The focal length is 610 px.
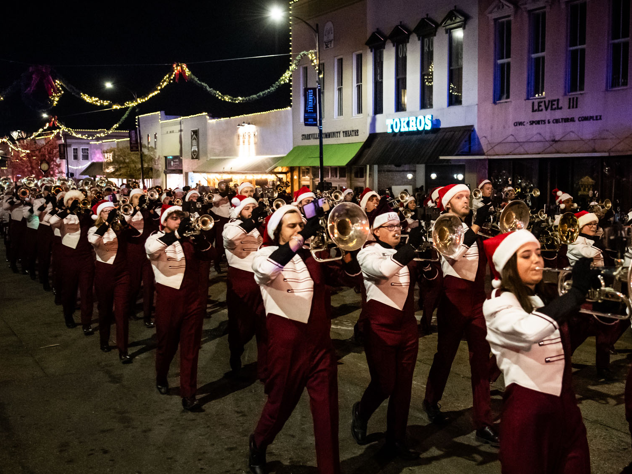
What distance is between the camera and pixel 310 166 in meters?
30.2

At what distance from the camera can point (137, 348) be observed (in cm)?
850

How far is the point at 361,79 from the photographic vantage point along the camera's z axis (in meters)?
27.3

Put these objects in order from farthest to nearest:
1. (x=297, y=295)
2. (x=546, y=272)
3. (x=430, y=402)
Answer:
(x=546, y=272) > (x=430, y=402) > (x=297, y=295)

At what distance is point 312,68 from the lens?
30283 mm

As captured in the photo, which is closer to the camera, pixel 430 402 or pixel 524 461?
pixel 524 461

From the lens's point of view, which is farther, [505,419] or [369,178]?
[369,178]

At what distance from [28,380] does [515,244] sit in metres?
6.18

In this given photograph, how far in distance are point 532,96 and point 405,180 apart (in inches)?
280

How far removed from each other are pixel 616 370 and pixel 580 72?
46.8ft

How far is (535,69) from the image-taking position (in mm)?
19753

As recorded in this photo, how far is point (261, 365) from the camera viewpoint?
21.9 feet

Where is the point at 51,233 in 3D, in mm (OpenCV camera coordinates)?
(-5290, -69, 12717)

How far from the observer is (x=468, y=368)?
7.13 m

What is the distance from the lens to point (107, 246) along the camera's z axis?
27.3 ft

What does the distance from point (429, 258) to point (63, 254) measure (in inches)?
260

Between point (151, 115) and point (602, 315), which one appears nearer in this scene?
point (602, 315)

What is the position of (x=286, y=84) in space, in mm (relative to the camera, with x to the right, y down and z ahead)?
(-1916, -10069, 40372)

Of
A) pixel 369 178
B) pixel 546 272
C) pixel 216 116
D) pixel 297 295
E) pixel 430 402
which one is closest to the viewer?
pixel 297 295

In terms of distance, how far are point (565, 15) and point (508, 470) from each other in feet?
61.1

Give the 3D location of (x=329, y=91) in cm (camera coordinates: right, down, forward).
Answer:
(64, -691, 2899)

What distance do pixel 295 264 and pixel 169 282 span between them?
2249 mm

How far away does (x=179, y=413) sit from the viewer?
20.0 ft
